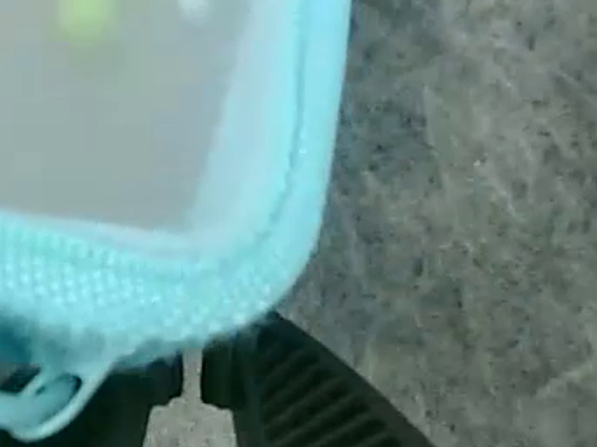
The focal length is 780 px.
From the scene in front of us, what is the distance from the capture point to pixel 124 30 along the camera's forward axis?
170 mm

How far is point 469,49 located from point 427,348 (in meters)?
0.074

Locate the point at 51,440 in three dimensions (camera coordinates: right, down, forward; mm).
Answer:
(-30, 26, 96)

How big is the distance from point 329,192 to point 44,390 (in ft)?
0.331

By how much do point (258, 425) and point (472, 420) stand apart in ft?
0.339

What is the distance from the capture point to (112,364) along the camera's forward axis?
10.6cm

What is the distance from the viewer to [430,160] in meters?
0.192

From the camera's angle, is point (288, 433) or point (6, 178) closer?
point (288, 433)

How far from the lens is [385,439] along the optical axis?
0.320 ft

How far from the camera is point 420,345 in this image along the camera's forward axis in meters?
0.190

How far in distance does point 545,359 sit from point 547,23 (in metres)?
0.083

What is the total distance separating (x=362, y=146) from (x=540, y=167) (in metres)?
0.045

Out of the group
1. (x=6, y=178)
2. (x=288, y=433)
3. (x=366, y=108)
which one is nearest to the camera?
(x=288, y=433)

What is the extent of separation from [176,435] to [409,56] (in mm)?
105

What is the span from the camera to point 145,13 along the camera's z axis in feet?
0.562

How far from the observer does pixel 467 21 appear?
7.64 inches

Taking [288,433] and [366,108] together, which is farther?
[366,108]

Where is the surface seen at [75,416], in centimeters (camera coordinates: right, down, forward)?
(-2.8, 2.5, 10.0)

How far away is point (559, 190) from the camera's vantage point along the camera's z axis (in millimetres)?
197

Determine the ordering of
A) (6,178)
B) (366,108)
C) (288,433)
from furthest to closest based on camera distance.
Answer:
(366,108) > (6,178) > (288,433)

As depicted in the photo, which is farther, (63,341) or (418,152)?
(418,152)

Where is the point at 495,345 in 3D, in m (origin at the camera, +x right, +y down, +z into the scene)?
(0.047, 0.029, 0.194)

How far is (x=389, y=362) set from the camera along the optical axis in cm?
18.9
